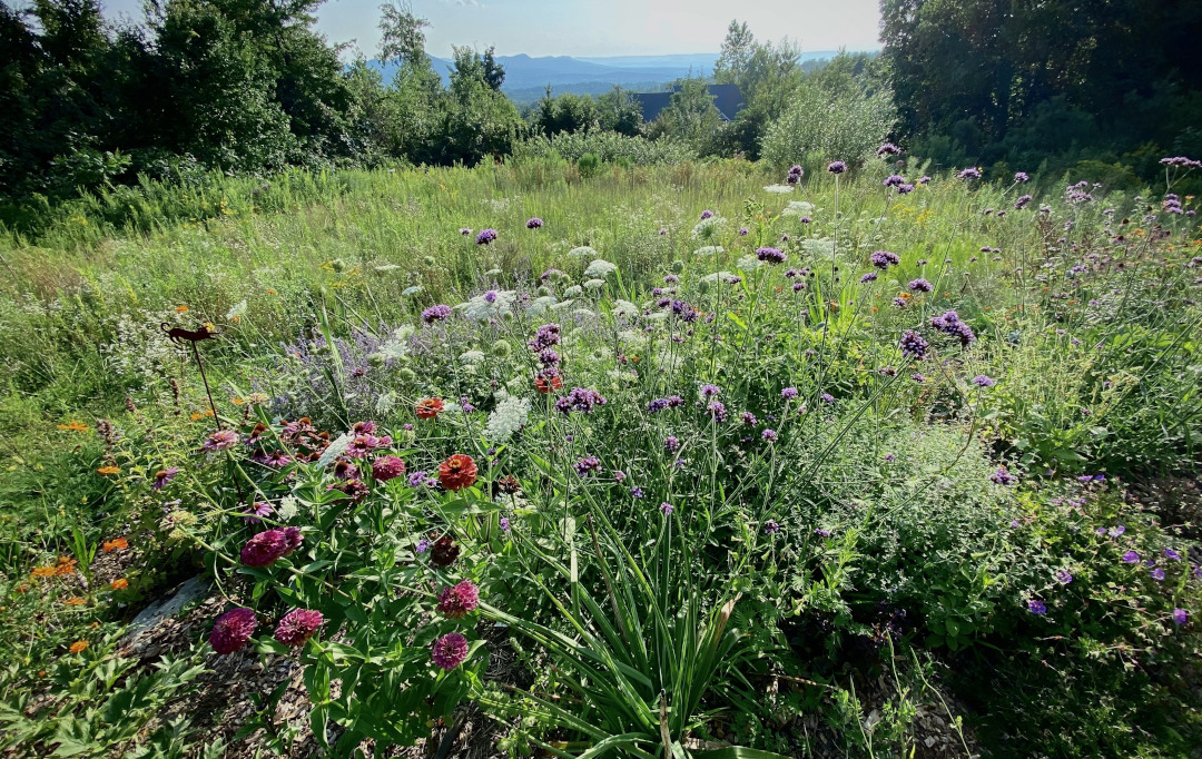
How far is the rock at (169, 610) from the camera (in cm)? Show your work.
Edges: (122, 646), (203, 578)
Actual size: about 41.7 cm
Size in the image = sqrt((203 - 122)^2 + (646 - 578)^2) = 106 px
Focal length: about 490 px
Depth = focal length * actual size / size in the image = 490 * 41.7 / 106 = 192.8 cm
